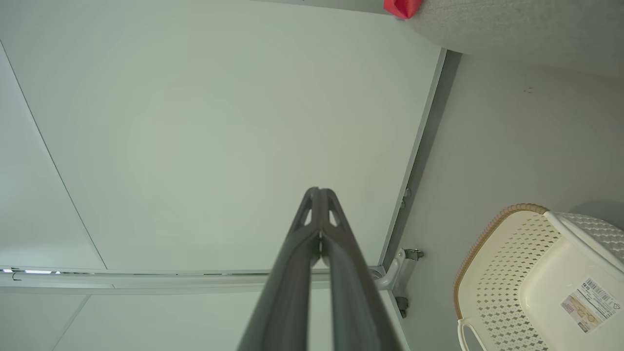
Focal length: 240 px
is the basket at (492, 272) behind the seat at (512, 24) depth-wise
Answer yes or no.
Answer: yes
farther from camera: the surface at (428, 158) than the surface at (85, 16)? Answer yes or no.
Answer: yes
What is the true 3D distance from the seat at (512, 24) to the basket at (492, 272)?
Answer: I get 43.4 centimeters.
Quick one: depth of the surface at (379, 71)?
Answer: It's 66.9 centimeters away.
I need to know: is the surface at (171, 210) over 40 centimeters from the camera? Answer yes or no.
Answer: yes
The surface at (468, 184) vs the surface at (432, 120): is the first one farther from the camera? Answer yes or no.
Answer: no
